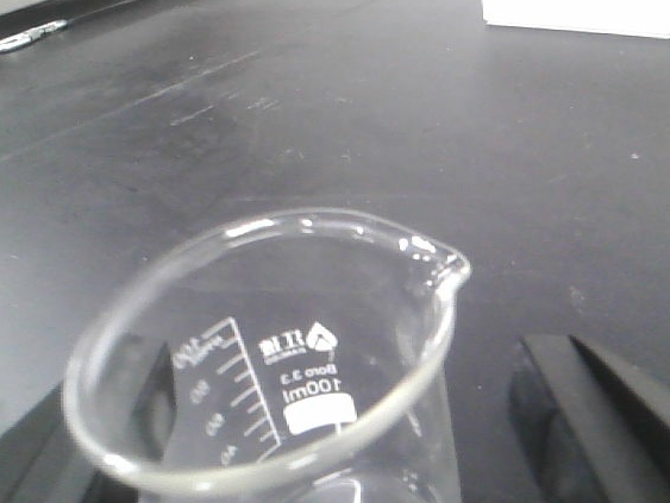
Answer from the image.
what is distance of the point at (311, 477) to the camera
About 5.2 in.

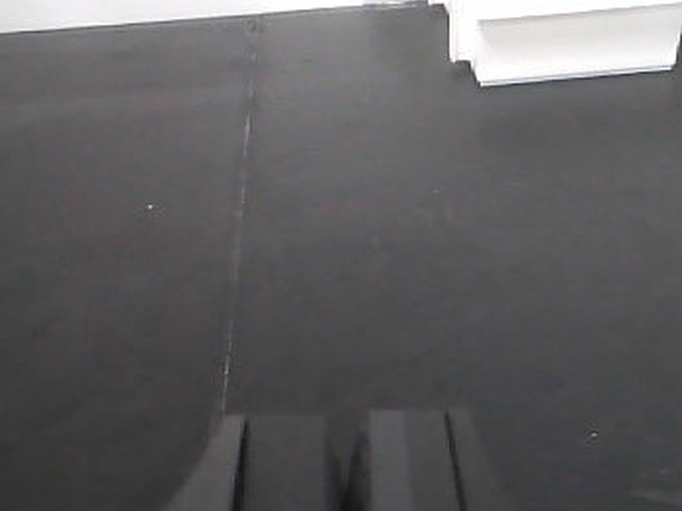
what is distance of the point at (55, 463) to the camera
About 13.6 in.

